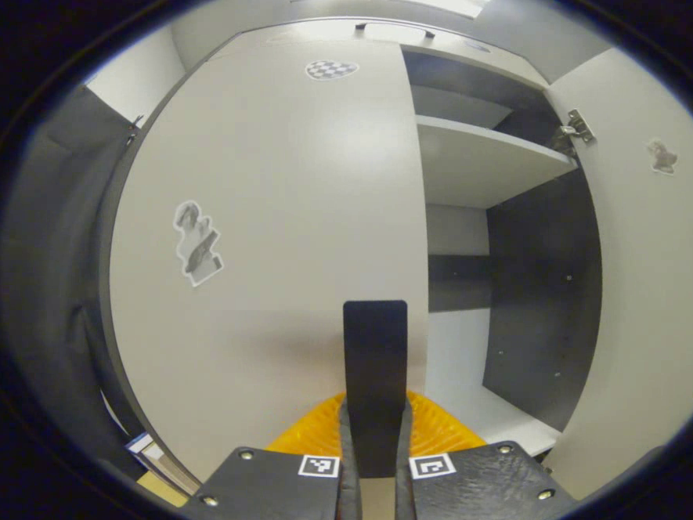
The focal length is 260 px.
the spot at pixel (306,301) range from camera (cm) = 14.7
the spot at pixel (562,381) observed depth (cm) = 21.4
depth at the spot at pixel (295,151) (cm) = 15.7
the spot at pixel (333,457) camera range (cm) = 6.8
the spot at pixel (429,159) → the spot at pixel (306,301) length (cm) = 26.0
